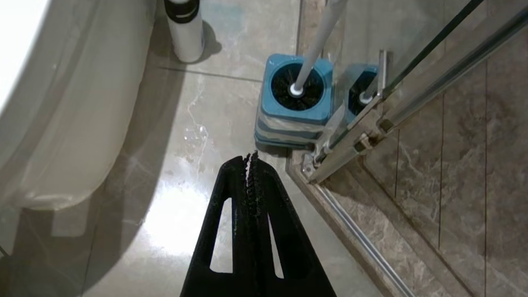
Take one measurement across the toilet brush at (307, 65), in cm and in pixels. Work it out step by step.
Real size ≈ 9.5 cm
Edges: (268, 59), (331, 70)
Size in pixels = √((331 − 268)² + (70 − 59)²) = 64 px
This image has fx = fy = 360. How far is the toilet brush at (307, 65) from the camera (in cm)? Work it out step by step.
Distance from the camera = focal length × real size ÷ size in pixels = 360 × 9.5 ÷ 64 = 53.4 cm
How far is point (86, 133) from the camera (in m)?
0.58
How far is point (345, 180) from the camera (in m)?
0.62
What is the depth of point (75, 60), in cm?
39.2
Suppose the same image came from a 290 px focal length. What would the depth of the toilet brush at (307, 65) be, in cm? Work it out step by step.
Distance from the camera = focal length × real size ÷ size in pixels = 290 × 9.5 ÷ 64 = 43.0 cm
